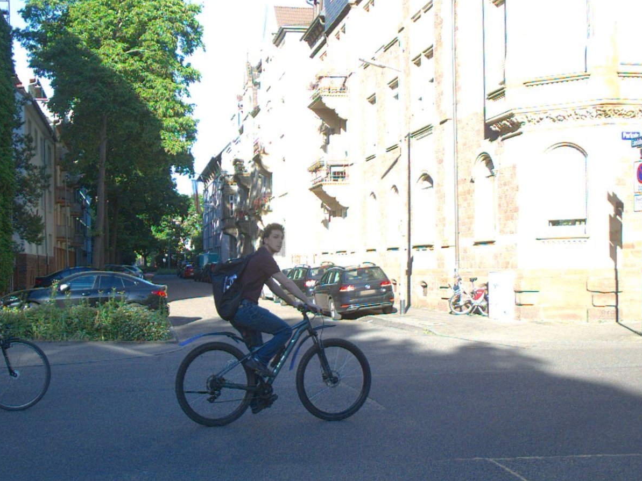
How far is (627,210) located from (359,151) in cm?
1673

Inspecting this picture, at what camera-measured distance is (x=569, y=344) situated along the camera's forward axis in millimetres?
15589

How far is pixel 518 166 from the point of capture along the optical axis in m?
21.3

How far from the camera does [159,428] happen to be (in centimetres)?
770

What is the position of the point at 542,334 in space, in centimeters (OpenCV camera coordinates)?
(446, 181, 1794)

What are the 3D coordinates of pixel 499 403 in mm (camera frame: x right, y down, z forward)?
(1840, 1611, 9099)

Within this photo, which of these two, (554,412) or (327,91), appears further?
(327,91)

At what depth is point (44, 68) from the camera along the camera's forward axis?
46.4 metres

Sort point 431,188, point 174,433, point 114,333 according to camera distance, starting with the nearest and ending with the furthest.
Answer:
point 174,433
point 114,333
point 431,188

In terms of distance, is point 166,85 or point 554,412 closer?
point 554,412

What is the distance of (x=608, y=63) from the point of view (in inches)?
774

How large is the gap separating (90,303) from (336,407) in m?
11.1

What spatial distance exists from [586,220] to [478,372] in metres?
10.2

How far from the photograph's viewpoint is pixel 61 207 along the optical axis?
216ft

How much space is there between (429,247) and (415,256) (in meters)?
1.30

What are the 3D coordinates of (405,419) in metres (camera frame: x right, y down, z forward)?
(0.80, 1.62, 8.29)

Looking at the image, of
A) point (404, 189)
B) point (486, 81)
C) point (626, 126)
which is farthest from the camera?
point (404, 189)

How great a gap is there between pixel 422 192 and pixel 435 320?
7.03m

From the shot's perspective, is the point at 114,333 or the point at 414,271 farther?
the point at 414,271

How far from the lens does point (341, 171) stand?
120 feet

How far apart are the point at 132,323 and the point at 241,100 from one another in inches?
2501

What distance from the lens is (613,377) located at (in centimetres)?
1092

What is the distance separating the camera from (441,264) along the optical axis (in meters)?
25.8
